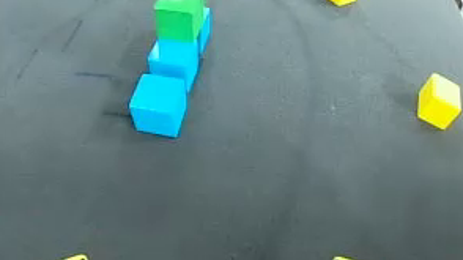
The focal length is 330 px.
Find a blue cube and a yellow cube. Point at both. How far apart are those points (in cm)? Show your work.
Blue cube: at (156, 101), depth ≈ 21.5 cm
Yellow cube: at (440, 106), depth ≈ 22.3 cm
Offset across the image ≈ 22.4 cm
Depth offset = 22.3 − 21.5 = 0.8 cm
Straight-line distance = √(offset across the image² + depth offset²) = √(22.4² + 0.8²) = 22.4 cm
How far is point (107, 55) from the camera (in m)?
0.28
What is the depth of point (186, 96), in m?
0.25
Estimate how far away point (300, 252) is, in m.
0.19
